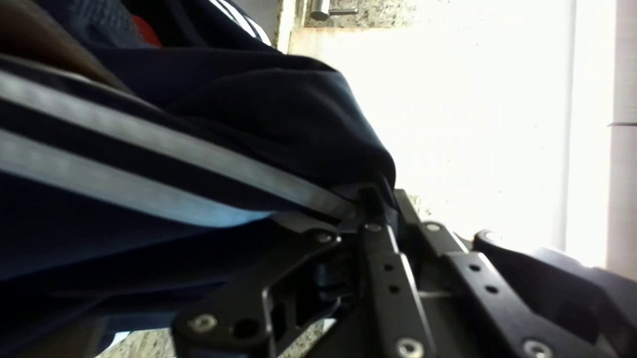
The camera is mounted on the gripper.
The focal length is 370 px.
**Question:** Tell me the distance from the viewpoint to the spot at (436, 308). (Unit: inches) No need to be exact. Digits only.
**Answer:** 4

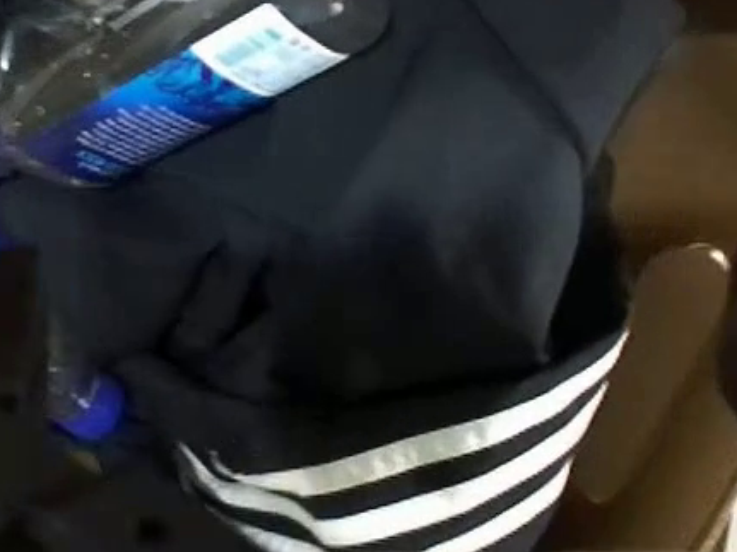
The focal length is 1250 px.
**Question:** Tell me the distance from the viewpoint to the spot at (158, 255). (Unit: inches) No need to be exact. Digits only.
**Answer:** 18

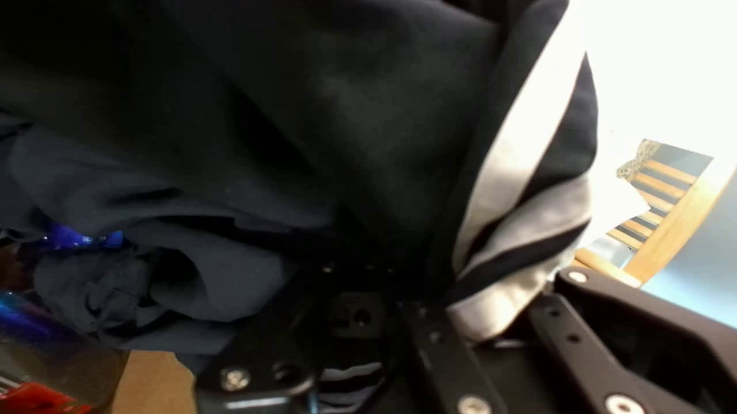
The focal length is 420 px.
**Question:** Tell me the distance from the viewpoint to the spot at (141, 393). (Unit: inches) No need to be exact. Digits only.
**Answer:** 14

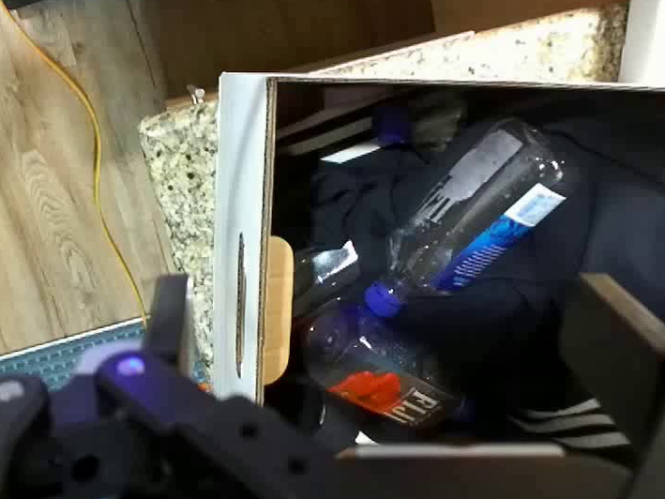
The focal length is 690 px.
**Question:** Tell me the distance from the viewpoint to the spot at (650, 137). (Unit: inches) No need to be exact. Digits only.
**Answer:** 20

